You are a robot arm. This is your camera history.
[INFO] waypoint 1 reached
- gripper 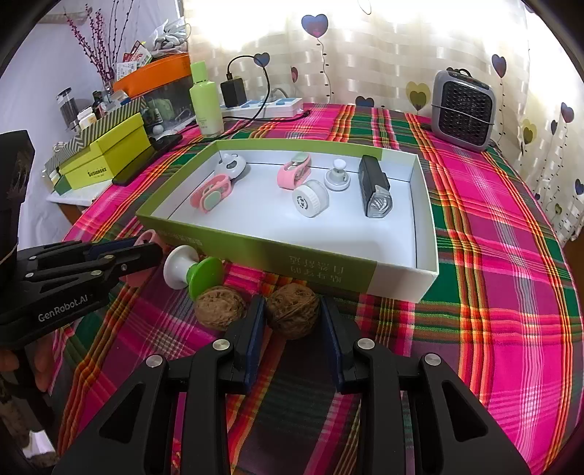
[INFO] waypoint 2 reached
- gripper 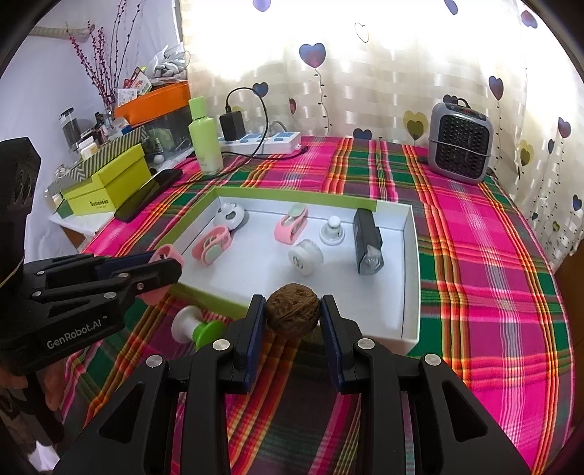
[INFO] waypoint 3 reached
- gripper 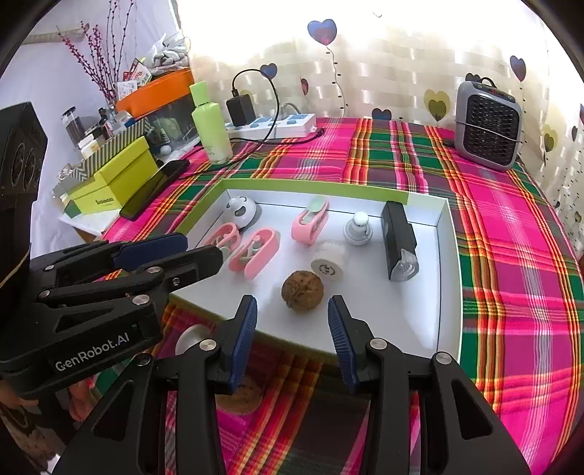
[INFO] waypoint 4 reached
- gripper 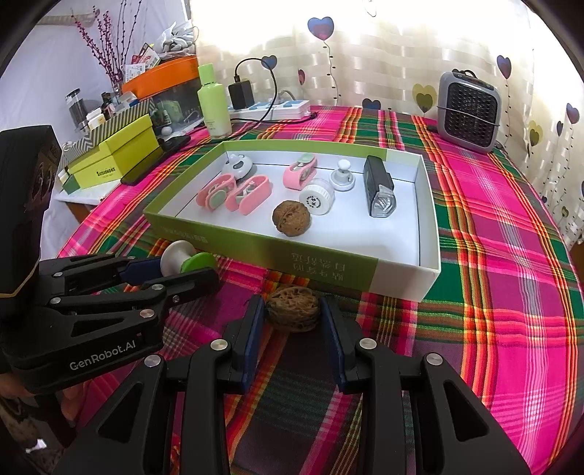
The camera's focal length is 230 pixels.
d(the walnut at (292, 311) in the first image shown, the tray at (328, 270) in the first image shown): 3.6 cm
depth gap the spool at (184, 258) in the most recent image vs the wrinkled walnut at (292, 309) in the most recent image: 3.3 cm
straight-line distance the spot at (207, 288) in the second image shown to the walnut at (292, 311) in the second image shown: 12.6 cm
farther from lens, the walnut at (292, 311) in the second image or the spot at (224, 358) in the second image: the walnut at (292, 311) in the second image
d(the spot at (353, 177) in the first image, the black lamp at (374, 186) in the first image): 6.2 cm
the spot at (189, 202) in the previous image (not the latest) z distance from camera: 29.5 cm
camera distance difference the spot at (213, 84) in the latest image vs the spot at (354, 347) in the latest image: 23.2 cm
